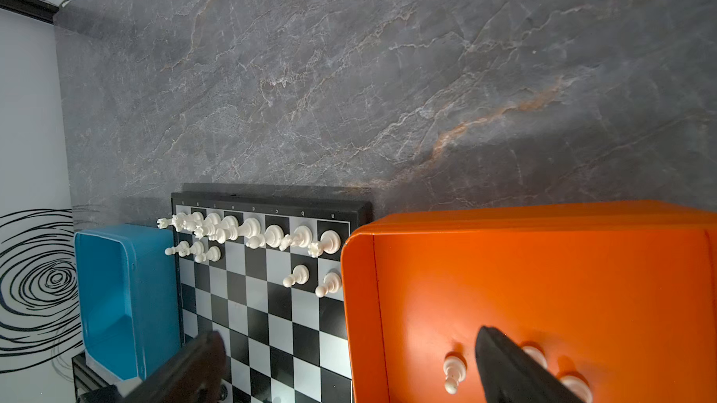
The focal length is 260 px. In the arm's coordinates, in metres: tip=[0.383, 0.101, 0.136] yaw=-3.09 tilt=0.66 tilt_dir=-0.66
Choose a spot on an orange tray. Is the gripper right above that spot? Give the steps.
Orange tray: pixel (607, 281)
Going straight down, the gripper lands at: (426, 254)
Error right in the picture ≈ 0.101 m
Error up in the picture ≈ -0.001 m
Picture right, in the arm's axes = (cos(yaw), sin(yaw)) = (cos(-3.09), sin(-3.09)) = (-0.999, -0.052)
Picture up, in the arm's axes = (-sin(yaw), cos(yaw)) = (0.052, -0.999)
Move = error right · picture right + error up · picture up = 0.101 · (-0.999, -0.052) + (-0.001) · (0.052, -0.999) = (-0.101, -0.004) m
Goal = tip + move = (0.383, 0.101) + (-0.101, -0.004) = (0.282, 0.097) m
Length of the move = √((-0.101)² + (-0.004)²) = 0.101 m
Lined up (within 0.02 m)? 0.101 ≥ 0.02, so no
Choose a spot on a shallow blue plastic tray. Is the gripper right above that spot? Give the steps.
Shallow blue plastic tray: pixel (143, 350)
Going straight down, the gripper lands at: (426, 254)
Error right in the picture ≈ -0.340 m
Error up in the picture ≈ -0.151 m
Picture right, in the arm's axes = (cos(yaw), sin(yaw)) = (cos(-3.09), sin(-3.09)) = (-0.999, -0.052)
Picture up, in the arm's axes = (-sin(yaw), cos(yaw)) = (0.052, -0.999)
Move = error right · picture right + error up · picture up = -0.340 · (-0.999, -0.052) + (-0.151) · (0.052, -0.999) = (0.332, 0.169) m
Goal = tip + move = (0.383, 0.101) + (0.332, 0.169) = (0.715, 0.270) m
Length of the move = √(0.332² + 0.169²) = 0.373 m
Lined up (within 0.02 m)? 0.373 ≥ 0.02, so no
